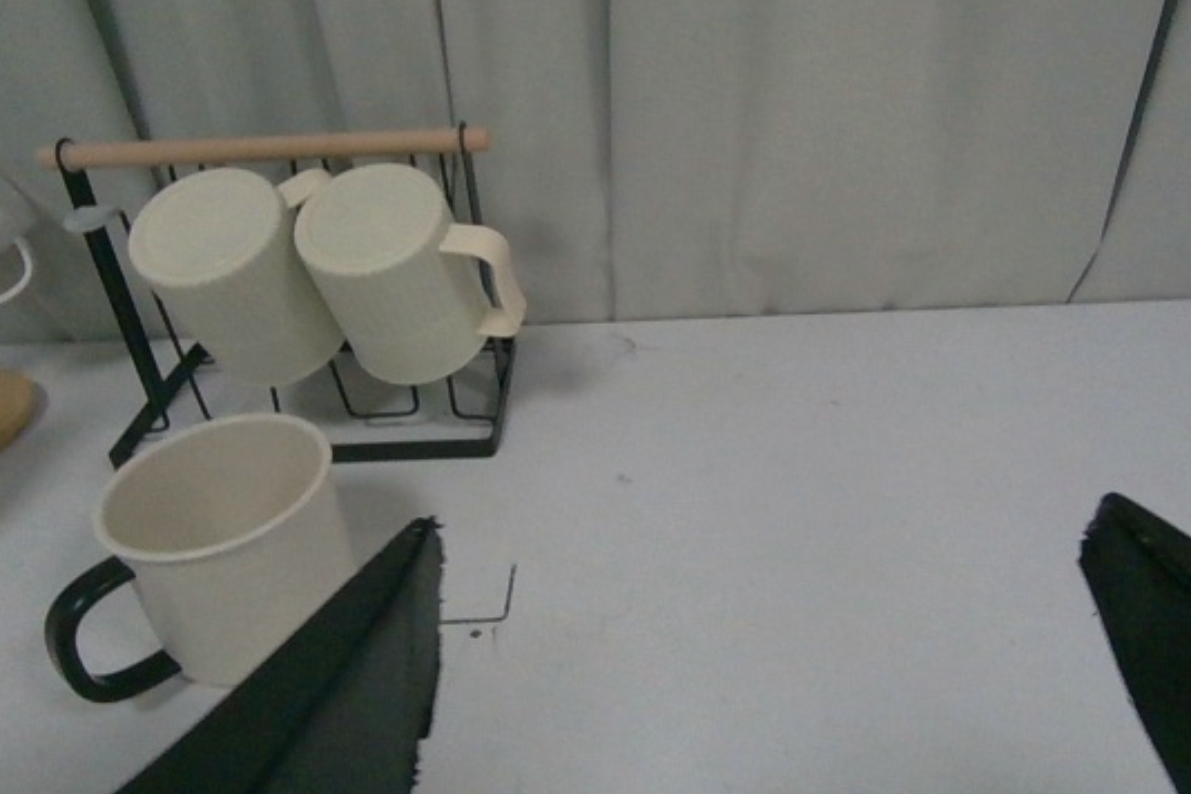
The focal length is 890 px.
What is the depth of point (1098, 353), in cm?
60.5
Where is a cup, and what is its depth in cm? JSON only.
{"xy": [219, 520], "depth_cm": 42.1}
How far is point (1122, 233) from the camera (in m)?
0.613
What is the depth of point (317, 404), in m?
0.560
